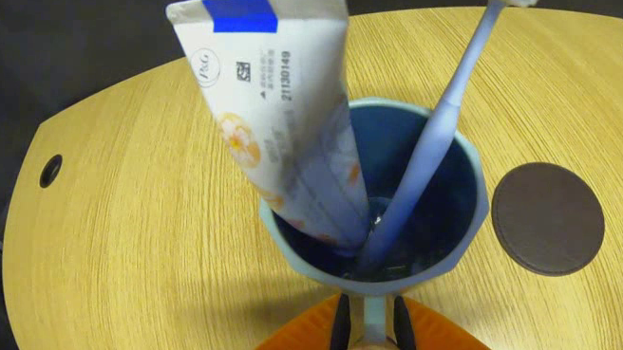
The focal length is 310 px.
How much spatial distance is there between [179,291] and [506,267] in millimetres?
279

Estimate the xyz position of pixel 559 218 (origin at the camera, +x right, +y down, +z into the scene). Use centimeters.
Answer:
(20.6, 4.5, 19.0)

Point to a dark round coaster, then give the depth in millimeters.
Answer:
[548,218], 194 millimeters

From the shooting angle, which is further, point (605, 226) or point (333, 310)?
point (605, 226)

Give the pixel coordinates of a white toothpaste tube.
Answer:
(274, 98)

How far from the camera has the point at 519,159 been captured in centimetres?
23.0

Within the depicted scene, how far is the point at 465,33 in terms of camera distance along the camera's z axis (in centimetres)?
31.8

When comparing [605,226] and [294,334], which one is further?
[605,226]

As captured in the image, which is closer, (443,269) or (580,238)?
(443,269)

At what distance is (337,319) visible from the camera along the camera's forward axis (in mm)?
113

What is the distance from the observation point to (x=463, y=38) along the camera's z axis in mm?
317

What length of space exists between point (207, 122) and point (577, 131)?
1.381 ft

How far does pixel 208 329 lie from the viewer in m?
0.219

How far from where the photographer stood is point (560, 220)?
0.621 feet

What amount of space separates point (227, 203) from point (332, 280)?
0.622 feet

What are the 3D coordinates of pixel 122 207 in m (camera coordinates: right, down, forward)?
(-0.230, 0.044, 0.311)

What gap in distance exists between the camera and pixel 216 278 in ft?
0.792

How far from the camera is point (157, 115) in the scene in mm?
368

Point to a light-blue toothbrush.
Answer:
(460, 79)

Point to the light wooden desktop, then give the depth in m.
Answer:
[141, 249], 0.274 m

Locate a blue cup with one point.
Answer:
(469, 202)

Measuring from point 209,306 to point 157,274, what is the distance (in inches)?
2.74
